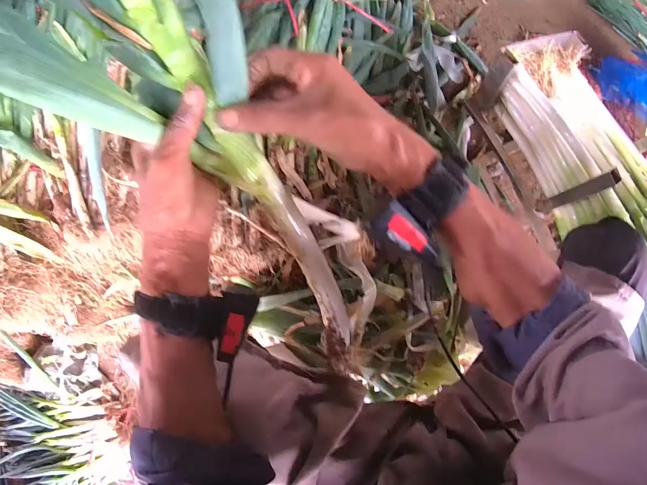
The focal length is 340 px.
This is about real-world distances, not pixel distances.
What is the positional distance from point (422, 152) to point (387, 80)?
60.3 centimetres

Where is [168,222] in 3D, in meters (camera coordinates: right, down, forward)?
(-0.122, -0.018, 0.249)

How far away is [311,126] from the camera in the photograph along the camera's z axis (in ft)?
0.795

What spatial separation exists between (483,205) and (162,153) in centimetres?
25.8

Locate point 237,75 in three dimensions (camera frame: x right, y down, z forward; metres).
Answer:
(-0.061, -0.127, 0.228)

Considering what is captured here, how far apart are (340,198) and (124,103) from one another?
0.517 meters

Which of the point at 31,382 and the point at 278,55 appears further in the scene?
the point at 31,382

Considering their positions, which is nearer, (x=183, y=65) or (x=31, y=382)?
(x=183, y=65)

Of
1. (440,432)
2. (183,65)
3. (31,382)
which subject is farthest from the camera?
(31,382)

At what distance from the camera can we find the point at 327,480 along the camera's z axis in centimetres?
34.8

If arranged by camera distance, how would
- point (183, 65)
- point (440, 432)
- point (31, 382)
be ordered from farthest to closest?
point (31, 382) > point (440, 432) > point (183, 65)

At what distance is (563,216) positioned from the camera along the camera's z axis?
22.53 inches

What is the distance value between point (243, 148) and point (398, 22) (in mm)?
834

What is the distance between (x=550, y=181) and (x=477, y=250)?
0.468m

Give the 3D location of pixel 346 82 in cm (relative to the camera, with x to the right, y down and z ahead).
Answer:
(2.0, -12.2, 23.9)

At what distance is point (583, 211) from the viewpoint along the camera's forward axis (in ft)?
1.650

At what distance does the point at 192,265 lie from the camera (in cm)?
27.3

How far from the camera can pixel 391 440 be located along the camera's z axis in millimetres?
377

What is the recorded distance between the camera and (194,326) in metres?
0.265

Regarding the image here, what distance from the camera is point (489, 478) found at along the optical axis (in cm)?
28.0

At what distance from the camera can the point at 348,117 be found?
0.239 meters

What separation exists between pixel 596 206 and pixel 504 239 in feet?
1.345
